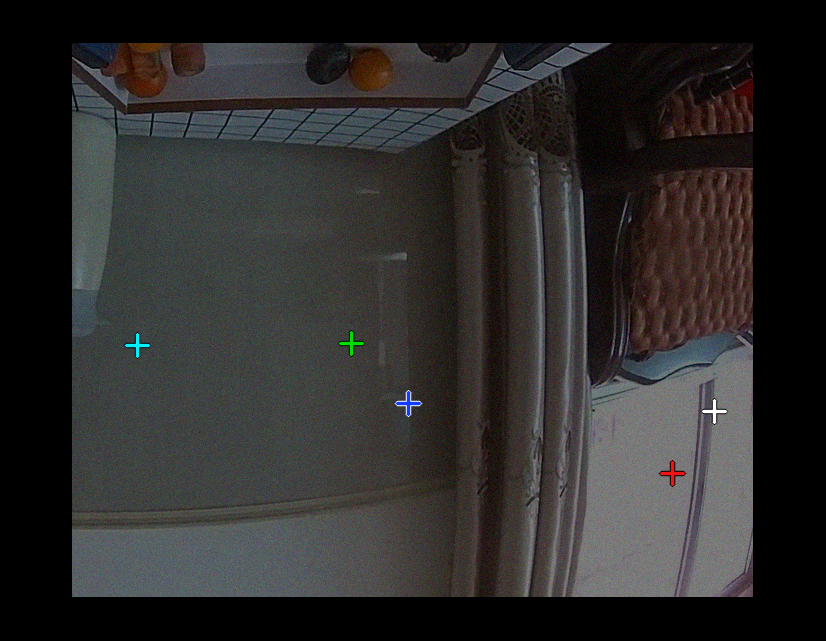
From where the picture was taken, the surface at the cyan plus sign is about 30.2 inches away.
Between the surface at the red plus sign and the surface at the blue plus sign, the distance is 39.2 inches.
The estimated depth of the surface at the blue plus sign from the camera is 38.1 inches.
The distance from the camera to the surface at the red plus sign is 60.2 inches.
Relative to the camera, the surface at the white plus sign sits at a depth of 59.7 inches.
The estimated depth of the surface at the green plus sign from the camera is 36.0 inches.
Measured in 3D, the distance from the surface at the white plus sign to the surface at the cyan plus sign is 58.5 inches.
